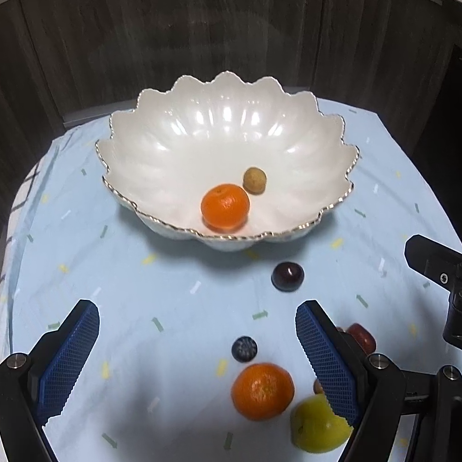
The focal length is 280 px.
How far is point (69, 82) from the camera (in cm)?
50.3
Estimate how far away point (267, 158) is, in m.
0.349
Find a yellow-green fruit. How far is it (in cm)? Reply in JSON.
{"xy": [316, 426], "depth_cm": 14.2}
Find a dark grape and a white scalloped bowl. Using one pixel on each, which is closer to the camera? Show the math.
Dark grape: at (287, 276), depth ≈ 23.7 cm
White scalloped bowl: at (293, 135), depth ≈ 34.9 cm
Comparison: 23.7 < 34.9
Closer to the camera: dark grape
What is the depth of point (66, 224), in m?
0.304
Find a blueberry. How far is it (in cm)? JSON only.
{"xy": [243, 349], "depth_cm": 20.9}
